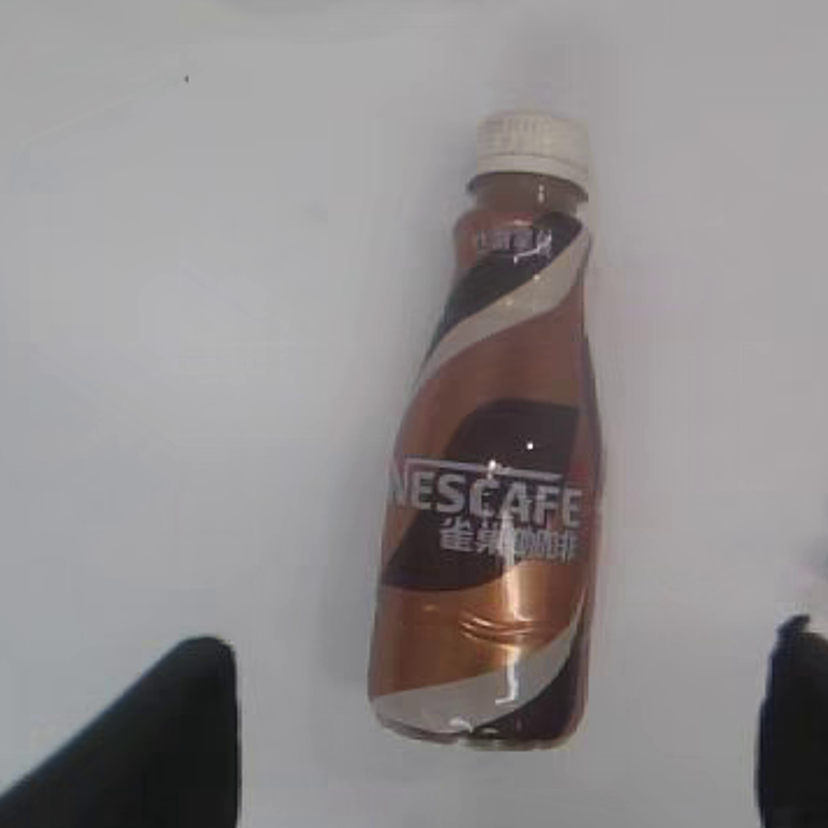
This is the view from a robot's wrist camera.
> Do you know how far the fingertips are from the coffee (centimetres)?
around 16.2 cm
